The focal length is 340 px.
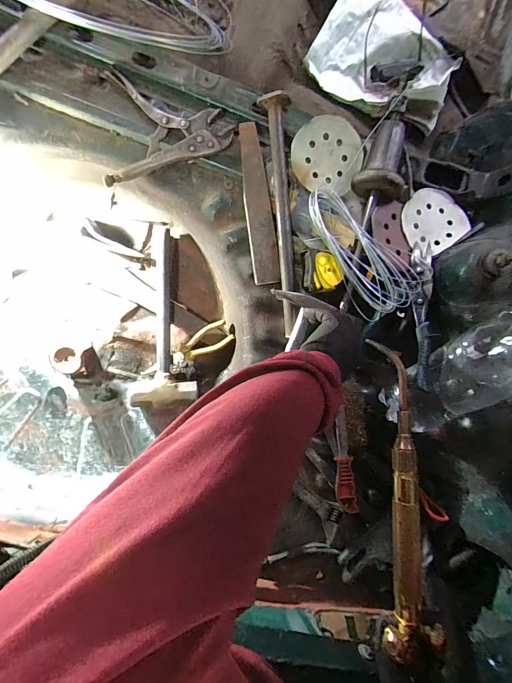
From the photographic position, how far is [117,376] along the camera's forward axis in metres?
0.666

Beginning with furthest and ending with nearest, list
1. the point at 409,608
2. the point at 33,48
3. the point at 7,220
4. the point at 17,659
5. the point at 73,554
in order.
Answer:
1. the point at 7,220
2. the point at 33,48
3. the point at 409,608
4. the point at 73,554
5. the point at 17,659

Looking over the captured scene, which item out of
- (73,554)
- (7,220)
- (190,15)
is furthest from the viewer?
(190,15)

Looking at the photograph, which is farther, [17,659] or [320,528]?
[320,528]

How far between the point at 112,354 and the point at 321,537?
1.685 ft

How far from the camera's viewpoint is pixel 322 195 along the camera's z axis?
527 millimetres

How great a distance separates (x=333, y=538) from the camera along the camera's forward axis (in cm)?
59.4

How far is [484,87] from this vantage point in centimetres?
91.7

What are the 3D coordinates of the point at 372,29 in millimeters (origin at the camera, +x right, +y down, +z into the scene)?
(285, -762, 819)

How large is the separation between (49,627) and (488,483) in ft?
2.003

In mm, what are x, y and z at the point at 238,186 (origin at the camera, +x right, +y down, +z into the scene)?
(-29, -256, 555)

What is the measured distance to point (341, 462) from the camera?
0.576 metres

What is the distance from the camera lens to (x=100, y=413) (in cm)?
68.1

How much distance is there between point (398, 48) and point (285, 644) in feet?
3.985

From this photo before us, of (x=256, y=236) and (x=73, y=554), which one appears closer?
(x=73, y=554)

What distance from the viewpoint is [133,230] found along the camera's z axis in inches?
26.28

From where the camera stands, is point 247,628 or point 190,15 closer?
point 247,628

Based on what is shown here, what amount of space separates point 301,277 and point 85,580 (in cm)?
48.6

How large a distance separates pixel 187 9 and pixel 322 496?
3.704 feet

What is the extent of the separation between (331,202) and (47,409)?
2.145 ft

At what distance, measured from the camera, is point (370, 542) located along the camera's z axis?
23.17 inches

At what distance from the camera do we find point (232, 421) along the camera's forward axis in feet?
0.791

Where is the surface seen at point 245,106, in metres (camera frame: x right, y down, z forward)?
(-0.018, -0.386, 0.550)
